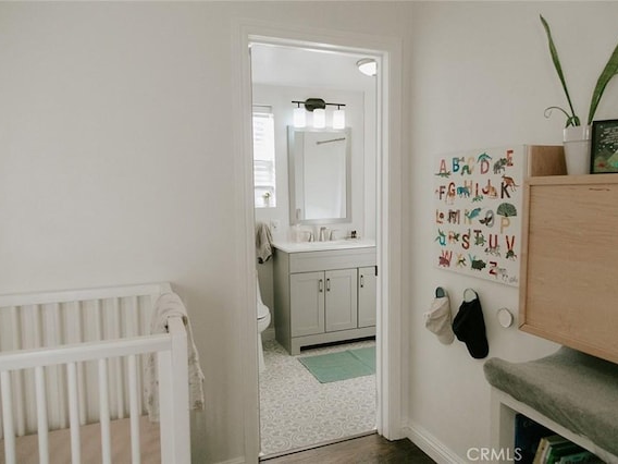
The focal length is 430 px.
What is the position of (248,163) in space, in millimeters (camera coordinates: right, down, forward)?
(-289, -326, 2049)

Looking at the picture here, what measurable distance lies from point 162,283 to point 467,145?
1531 mm

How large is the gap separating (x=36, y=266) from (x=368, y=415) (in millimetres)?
2028

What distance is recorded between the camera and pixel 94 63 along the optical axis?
1.81 metres

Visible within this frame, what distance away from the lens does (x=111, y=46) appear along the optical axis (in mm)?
1829

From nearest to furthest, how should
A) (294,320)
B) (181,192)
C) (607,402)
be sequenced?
1. (607,402)
2. (181,192)
3. (294,320)

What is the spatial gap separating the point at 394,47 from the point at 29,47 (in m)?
1.67

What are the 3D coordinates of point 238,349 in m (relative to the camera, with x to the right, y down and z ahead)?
(-0.34, 0.58, 2.10)

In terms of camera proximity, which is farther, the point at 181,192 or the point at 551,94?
the point at 181,192

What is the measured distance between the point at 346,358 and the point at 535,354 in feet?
6.91

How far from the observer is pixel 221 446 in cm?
211

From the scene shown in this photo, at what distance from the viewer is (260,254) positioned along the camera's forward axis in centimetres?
377

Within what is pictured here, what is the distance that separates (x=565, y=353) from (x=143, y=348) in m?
1.28

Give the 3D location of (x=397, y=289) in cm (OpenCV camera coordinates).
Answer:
(50, 32, 237)

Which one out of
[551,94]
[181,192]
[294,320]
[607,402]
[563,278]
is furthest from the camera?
[294,320]

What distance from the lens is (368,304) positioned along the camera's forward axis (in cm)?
388

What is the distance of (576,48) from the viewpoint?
4.78ft

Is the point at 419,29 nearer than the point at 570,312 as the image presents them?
No

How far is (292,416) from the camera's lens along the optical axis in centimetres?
270

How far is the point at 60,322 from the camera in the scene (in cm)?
182

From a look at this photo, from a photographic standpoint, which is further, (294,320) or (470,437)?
(294,320)

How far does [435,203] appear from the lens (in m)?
2.14

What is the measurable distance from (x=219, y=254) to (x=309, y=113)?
236cm
